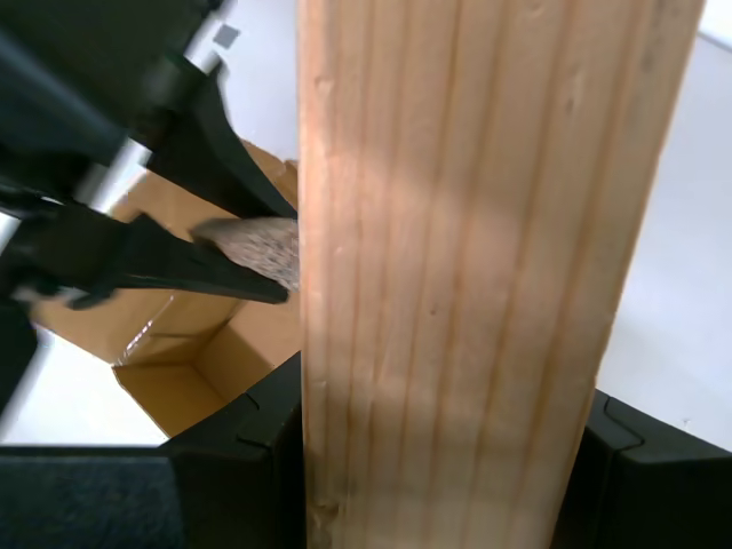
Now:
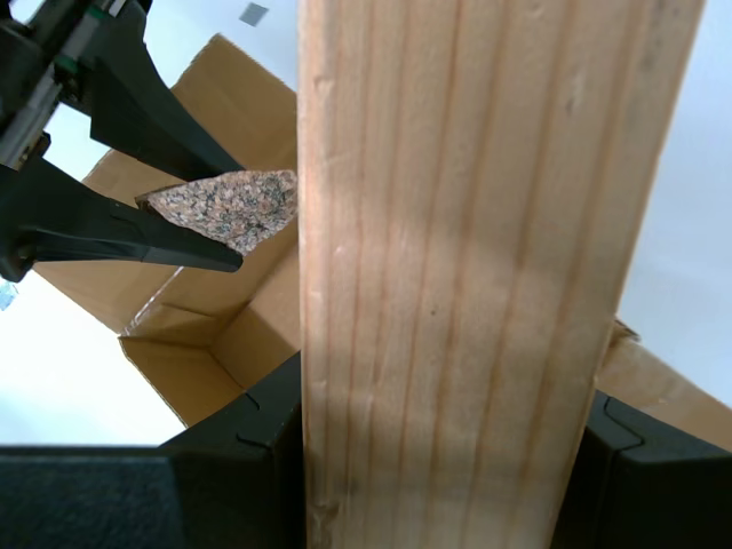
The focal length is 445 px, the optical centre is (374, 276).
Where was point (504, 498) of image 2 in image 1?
moved
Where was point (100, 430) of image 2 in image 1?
[91, 433]
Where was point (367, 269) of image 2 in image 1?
moved
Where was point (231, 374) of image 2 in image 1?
[213, 385]
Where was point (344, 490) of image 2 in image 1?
moved
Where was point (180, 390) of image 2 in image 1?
[168, 410]
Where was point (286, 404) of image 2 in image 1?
on the gripper
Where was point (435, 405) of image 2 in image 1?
moved
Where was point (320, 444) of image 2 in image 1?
on the gripper
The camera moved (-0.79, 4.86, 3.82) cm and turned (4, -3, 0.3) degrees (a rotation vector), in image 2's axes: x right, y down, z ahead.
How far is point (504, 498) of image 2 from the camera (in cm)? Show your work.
Same point in image 1: it moved, so can't triangulate
Estimated depth: about 7.0 cm
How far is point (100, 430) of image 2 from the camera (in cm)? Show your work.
Same point in image 1: (91, 433)
Lens distortion: small
Corrected for the turn = (91, 433) rotated by (-4, 3, -0.3) degrees = (116, 465)
Disparity in y = 465 - 430 = 35 px
Pixels from centre = 465 - 276 = 189 px
Depth = (focal length * move down - pixels from centre * move ahead) / disparity = (445 * 4.86 - 189 * 3.82) / 35 = (2162.7 - 721.98) / 35 = 1440.72 / 35 = 41.2 cm
